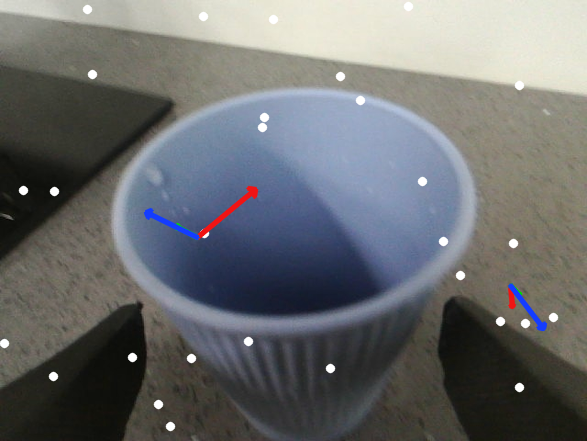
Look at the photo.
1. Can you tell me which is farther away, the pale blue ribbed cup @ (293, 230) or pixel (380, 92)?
pixel (380, 92)
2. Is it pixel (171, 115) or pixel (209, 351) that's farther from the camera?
pixel (171, 115)
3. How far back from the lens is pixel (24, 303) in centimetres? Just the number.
21.4
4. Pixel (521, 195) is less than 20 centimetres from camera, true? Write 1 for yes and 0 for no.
0
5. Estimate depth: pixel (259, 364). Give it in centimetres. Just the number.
8.9
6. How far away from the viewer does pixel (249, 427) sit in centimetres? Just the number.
16.8
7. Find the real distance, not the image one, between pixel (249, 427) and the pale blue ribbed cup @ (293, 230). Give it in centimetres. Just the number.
7.6
